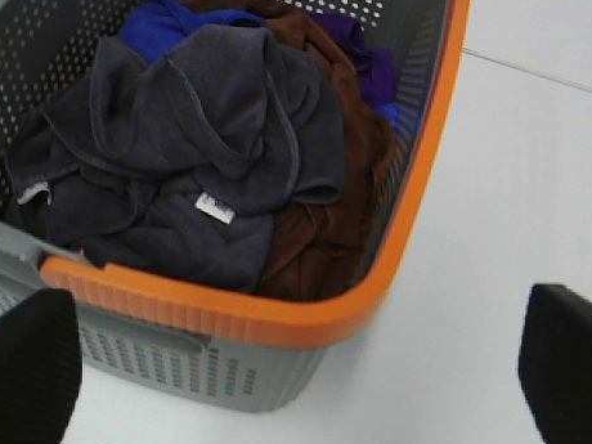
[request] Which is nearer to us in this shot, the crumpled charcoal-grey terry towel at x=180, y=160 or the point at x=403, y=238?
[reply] point at x=403, y=238
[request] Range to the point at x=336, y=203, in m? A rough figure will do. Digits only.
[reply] 0.42
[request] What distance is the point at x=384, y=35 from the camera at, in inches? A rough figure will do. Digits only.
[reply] 22
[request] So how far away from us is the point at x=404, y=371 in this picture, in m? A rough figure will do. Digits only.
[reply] 0.46
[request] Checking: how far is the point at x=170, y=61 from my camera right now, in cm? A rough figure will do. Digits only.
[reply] 39
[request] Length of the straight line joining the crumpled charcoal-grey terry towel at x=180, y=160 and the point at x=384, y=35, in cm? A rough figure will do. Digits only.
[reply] 24
